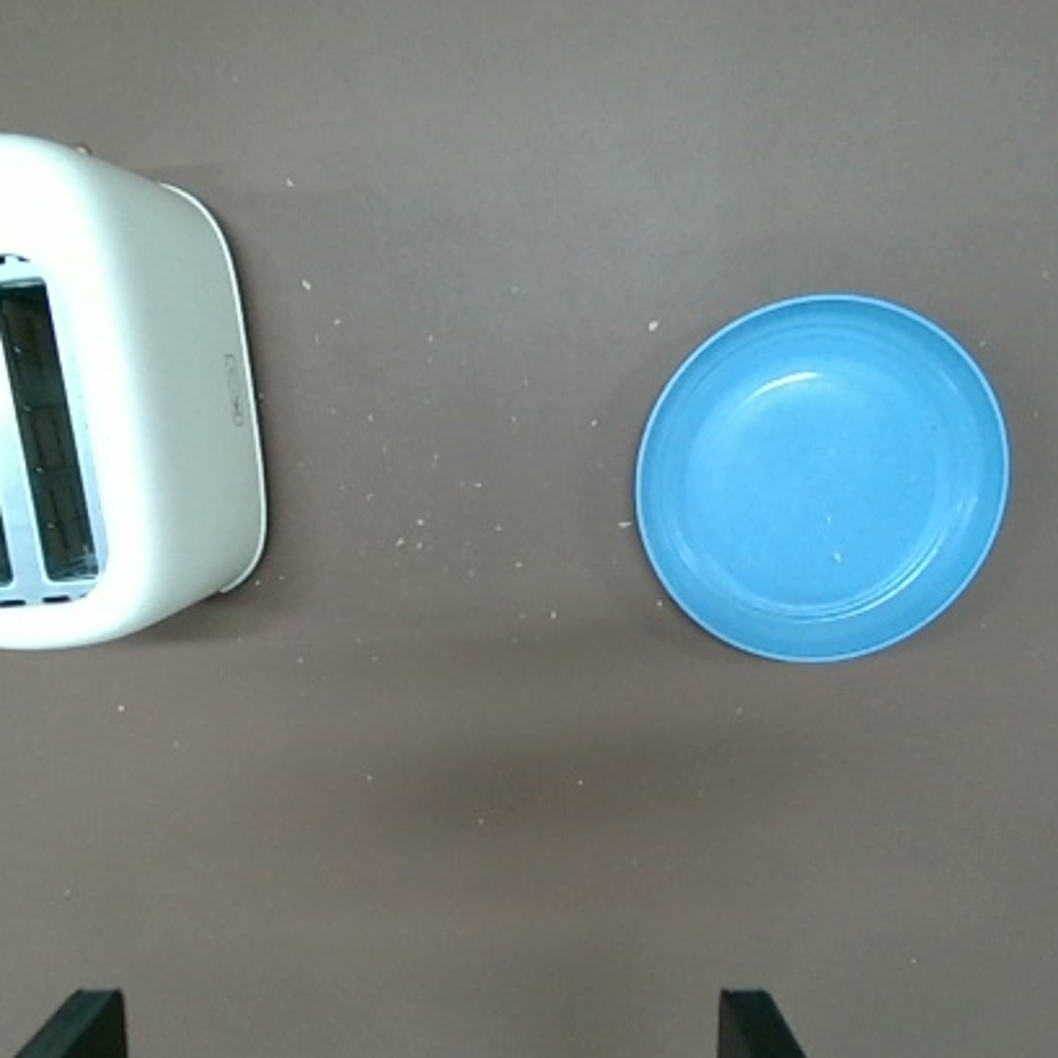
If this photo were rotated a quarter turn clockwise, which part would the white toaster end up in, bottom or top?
Top
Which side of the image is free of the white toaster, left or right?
Right
